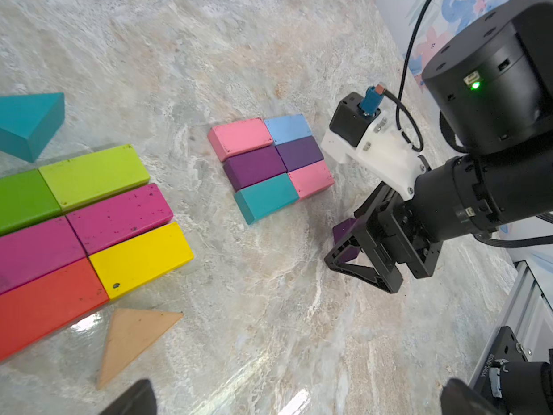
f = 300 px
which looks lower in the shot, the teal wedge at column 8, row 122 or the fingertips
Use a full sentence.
In the shot, the fingertips appear lower than the teal wedge at column 8, row 122.
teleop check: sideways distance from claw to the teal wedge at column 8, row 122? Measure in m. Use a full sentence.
Lining my fingers up with the teal wedge at column 8, row 122 takes a sideways move of 0.174 m left.
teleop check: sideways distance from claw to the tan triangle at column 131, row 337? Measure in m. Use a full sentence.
Lining my fingers up with the tan triangle at column 131, row 337 takes a sideways move of 0.100 m left.
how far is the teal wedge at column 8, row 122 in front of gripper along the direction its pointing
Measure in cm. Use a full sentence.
Counting only the direction the gripper points, the teal wedge at column 8, row 122 is ahead of the jaw tips by 12.2 cm.
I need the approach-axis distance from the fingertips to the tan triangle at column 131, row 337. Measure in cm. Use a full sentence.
Along the gripper's pointing direction, the tan triangle at column 131, row 337 lies ahead of the fingertips by 6.7 cm.
